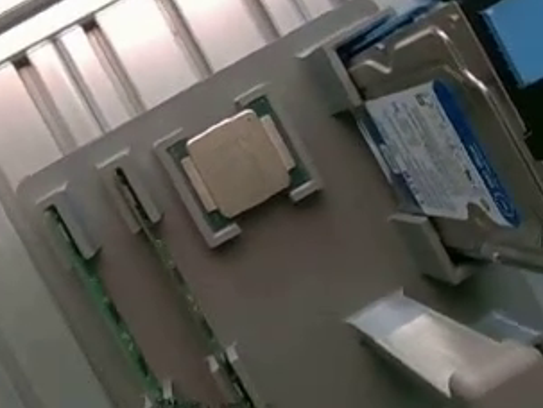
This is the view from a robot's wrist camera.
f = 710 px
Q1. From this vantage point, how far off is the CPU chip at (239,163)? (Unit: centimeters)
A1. Close to 34 cm.

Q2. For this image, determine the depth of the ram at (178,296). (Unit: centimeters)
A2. 35 cm.

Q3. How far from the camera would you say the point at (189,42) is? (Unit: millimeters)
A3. I'd estimate 360 mm.

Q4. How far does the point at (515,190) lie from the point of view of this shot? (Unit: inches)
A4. Somewhere near 10 in.

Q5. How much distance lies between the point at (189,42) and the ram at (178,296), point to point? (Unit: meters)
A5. roughly 0.13 m

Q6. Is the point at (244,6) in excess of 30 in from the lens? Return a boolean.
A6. False

